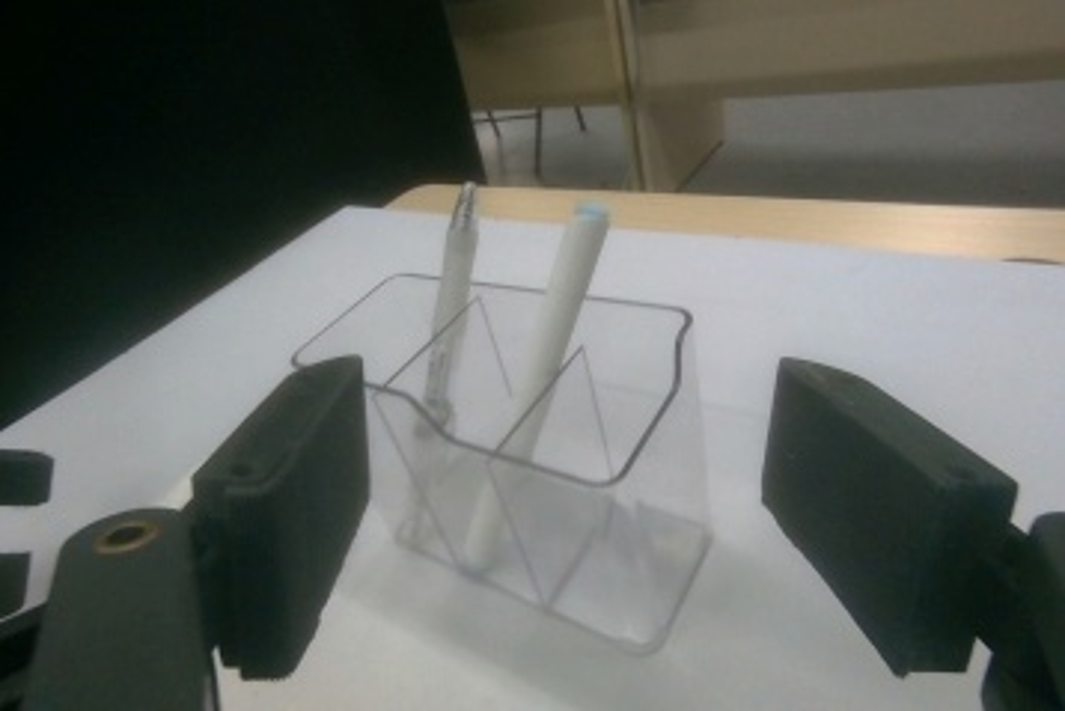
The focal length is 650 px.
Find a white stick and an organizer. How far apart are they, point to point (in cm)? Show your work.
White stick: pixel (590, 227), depth ≈ 19.5 cm
Organizer: pixel (566, 519), depth ≈ 18.8 cm
Gap in the image plane ≈ 8.6 cm
Depth gap = 19.5 - 18.8 = 0.7 cm
Total distance = √(gap in the image plane² + depth gap²) = √(8.6² + 0.7²) = 8.6 cm
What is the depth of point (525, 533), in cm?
20.9
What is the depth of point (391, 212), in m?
0.611
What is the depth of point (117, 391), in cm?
46.1
